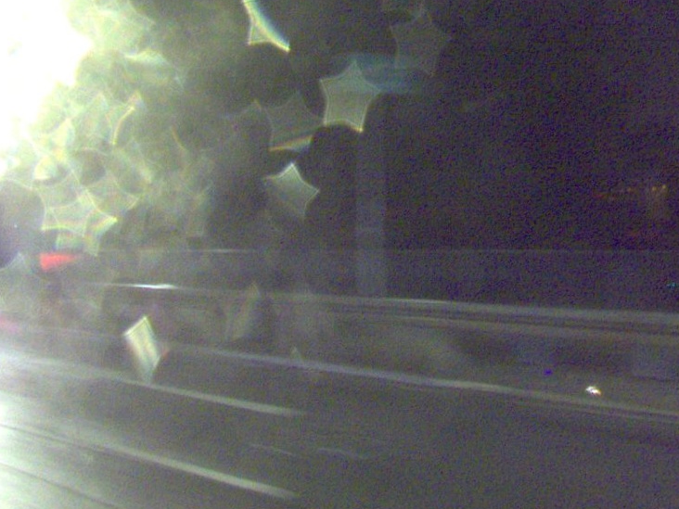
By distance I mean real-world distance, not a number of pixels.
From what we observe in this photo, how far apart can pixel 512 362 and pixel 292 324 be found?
13.1 ft

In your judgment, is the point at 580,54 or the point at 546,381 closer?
the point at 546,381

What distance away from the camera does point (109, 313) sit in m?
15.5

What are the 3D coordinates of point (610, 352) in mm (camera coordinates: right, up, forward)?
(2922, -1028, 10006)

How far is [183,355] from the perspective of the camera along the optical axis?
488 inches

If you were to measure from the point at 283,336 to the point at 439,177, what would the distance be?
1067 centimetres

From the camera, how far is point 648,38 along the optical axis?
5331 centimetres

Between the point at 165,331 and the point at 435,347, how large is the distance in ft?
16.4

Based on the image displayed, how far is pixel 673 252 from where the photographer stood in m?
11.3

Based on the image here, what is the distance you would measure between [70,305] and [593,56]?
135 ft

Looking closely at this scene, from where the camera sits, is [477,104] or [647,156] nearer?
[477,104]

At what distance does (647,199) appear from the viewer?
60303 millimetres

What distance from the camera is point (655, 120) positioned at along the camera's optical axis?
175ft

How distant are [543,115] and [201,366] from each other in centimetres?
1405

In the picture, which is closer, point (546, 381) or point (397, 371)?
point (546, 381)

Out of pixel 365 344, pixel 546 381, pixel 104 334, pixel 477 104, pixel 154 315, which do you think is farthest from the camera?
pixel 477 104

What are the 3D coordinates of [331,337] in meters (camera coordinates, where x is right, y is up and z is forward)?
(-0.10, -1.01, 11.63)

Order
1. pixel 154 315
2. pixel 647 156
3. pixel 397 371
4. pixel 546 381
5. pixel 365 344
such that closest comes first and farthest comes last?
1. pixel 546 381
2. pixel 397 371
3. pixel 365 344
4. pixel 154 315
5. pixel 647 156

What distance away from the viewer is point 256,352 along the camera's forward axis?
11664 mm

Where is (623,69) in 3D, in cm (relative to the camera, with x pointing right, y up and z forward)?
(1575, 992, 5097)

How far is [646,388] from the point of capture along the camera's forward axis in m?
8.39

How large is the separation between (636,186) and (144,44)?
101 ft

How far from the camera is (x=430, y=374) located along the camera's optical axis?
9.54 m
